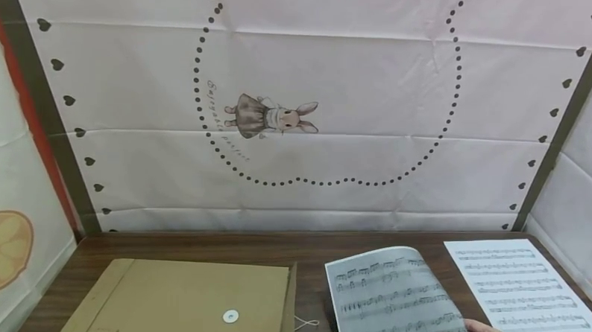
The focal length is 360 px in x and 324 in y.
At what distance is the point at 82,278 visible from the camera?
69.0 cm

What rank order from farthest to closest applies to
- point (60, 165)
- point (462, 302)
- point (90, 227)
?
point (90, 227) → point (60, 165) → point (462, 302)

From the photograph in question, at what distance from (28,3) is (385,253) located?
2.245ft

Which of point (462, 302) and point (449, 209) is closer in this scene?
point (462, 302)

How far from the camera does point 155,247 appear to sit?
2.482 ft

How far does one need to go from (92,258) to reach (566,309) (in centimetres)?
90.2

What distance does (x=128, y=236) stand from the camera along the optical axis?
80.4cm

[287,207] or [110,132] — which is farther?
[287,207]

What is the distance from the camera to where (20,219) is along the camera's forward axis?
0.62 meters

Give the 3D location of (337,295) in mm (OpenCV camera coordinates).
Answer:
(69, 236, 579)

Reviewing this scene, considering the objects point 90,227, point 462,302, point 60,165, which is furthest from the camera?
point 90,227

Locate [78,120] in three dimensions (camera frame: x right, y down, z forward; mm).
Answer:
(-381, -87, 684)

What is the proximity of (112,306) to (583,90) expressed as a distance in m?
0.95

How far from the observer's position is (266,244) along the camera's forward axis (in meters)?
0.77

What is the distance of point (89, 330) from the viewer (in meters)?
0.59

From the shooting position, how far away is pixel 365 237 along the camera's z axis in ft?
2.66

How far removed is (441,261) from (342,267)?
26.1 centimetres

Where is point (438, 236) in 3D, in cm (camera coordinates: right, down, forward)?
(32.5, 17.9, 79.2)

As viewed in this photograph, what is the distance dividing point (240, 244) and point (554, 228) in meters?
0.68

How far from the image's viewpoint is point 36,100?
2.119 ft

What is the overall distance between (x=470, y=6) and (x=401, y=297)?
21.46 inches

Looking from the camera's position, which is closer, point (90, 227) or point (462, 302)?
point (462, 302)

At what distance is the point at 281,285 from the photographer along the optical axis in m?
0.66
